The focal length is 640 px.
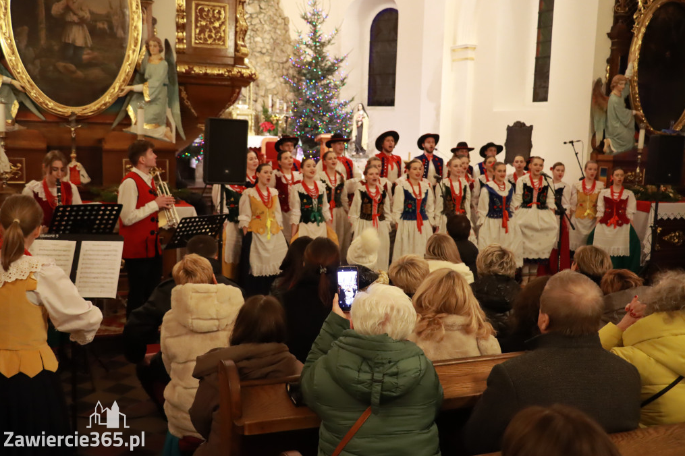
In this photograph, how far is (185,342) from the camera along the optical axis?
348cm

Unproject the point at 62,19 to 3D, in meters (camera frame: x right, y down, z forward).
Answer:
(-3.71, -2.77, 8.52)

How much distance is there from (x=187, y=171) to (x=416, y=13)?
25.5 ft

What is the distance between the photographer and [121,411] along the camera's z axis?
487 centimetres

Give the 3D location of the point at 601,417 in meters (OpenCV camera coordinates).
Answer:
(0.97, 0.71, 2.40)

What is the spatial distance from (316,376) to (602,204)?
8.25 metres

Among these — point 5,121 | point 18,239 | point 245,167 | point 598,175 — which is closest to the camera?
point 18,239

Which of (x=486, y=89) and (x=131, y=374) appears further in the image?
(x=486, y=89)

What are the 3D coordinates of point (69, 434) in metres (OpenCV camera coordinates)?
(-1.59, 1.20, 3.75)

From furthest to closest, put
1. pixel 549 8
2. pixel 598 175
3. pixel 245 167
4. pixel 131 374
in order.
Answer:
pixel 549 8, pixel 598 175, pixel 245 167, pixel 131 374

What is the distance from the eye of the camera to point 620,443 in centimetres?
235

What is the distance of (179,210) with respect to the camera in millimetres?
7634

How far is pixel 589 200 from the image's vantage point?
32.2 feet

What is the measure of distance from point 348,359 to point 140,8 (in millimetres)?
7830

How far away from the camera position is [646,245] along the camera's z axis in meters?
9.99

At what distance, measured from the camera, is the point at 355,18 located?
63.0ft

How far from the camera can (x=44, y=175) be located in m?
6.72

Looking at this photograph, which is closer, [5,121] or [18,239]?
[18,239]

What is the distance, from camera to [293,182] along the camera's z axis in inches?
328

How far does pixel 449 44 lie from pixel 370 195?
9.63 m

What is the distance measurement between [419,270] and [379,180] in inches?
178

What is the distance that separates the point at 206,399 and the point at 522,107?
1366 centimetres

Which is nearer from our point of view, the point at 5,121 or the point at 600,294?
the point at 600,294
